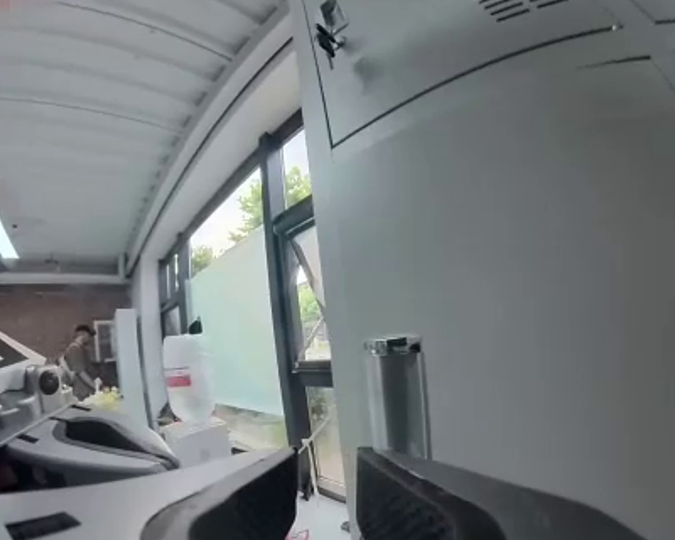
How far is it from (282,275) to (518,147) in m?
1.318

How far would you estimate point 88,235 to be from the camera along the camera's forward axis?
251.7cm

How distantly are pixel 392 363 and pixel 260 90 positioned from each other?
1.634 meters

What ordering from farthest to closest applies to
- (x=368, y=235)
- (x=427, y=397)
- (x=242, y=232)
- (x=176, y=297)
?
(x=176, y=297)
(x=242, y=232)
(x=368, y=235)
(x=427, y=397)

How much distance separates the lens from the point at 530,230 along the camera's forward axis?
13.0 cm

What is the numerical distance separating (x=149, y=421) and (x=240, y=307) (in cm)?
242.7

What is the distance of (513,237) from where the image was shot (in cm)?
13.6

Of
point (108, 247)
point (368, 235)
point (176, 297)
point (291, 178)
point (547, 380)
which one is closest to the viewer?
point (547, 380)

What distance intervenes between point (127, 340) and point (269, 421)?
7.945 feet

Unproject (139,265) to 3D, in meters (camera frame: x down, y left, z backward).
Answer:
(-0.167, 2.716, -3.000)

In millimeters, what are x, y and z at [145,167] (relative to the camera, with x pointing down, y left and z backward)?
(-1001, 1691, -1965)

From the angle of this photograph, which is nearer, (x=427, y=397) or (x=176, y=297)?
(x=427, y=397)

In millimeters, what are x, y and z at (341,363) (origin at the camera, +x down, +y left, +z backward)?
(77, -4, -202)

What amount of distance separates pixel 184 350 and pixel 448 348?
4.489ft

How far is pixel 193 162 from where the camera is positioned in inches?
69.90

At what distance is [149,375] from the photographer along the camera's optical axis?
259.7 centimetres

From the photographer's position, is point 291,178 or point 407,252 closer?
point 407,252

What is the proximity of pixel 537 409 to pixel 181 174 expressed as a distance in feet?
8.041

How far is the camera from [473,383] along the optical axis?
0.135m

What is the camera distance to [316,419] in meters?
1.233

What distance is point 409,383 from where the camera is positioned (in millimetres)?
160

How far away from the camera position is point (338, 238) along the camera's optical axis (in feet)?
0.731

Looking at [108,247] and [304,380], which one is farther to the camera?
[108,247]
